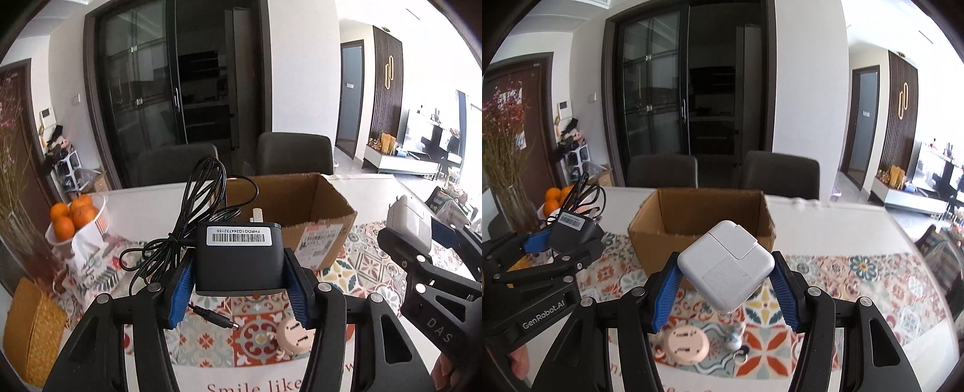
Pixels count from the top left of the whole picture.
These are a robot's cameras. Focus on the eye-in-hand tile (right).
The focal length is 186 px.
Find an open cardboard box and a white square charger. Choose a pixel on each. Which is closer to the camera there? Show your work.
Open cardboard box: pixel (698, 223), depth ≈ 43.0 cm
White square charger: pixel (726, 268), depth ≈ 9.6 cm
Depths: 9.6 < 43.0
Closer: white square charger
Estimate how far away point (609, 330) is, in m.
0.24
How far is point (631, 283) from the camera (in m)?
0.35
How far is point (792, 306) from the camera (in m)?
0.07
